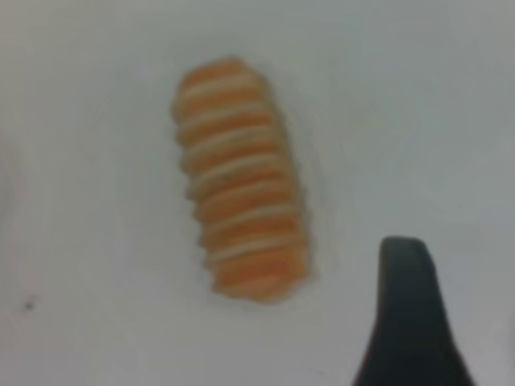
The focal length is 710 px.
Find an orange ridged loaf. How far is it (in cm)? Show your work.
Location: (237, 164)
Opposite edges: (209, 64), (273, 299)
Size in pixels = √((273 − 209)² + (299 − 64)²) = 244 px
Physical size ≈ 14.5 cm
Depth = focal length × physical size ÷ size in pixels = 710 × 14.5 ÷ 244 = 42.2 cm
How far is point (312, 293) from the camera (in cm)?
39.3
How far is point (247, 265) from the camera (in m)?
0.37
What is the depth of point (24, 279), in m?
0.45
